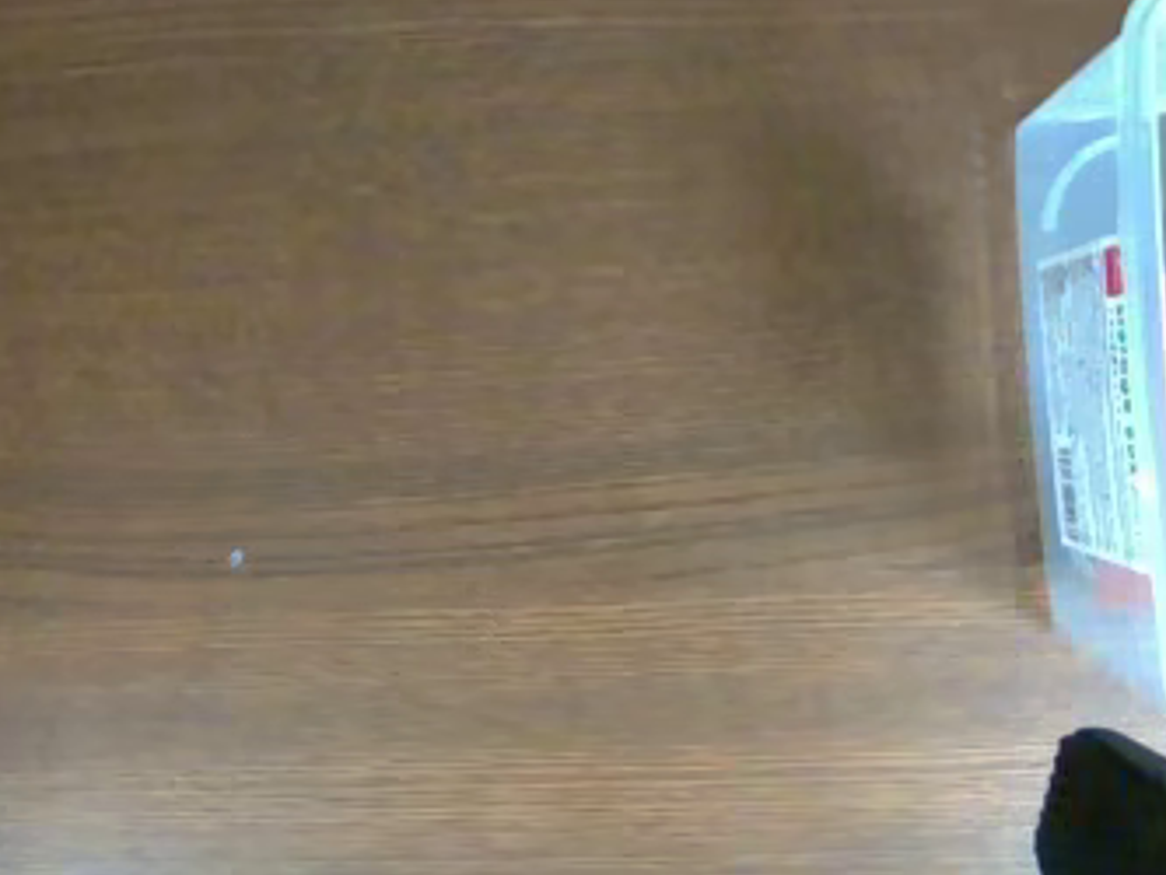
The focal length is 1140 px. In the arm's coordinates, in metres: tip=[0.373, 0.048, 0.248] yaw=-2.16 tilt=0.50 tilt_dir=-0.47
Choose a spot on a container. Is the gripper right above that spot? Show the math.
Container: at (1087, 393)
Where the gripper would land: (567, 536)
Gap right in the image ≈ 0.134 m
Gap up in the image ≈ 0.042 m
Image right, in the arm's axes = (cos(yaw), sin(yaw)) = (cos(-2.16), sin(-2.16)) = (-0.556, -0.831)
Image up, in the arm's axes = (-sin(yaw), cos(yaw)) = (0.831, -0.556)
Move = gap right × image right + gap up × image up = 0.134 × (-0.556, -0.831) + 0.042 × (0.831, -0.556) = (-0.040, -0.135) m
Goal = tip + move = (0.373, 0.048) + (-0.040, -0.135) = (0.333, -0.087) m
Distance to move = √((-0.040)² + (-0.135)²) = 0.141 m
Lined up (within 0.02 m)? 0.141 ≥ 0.02, so no
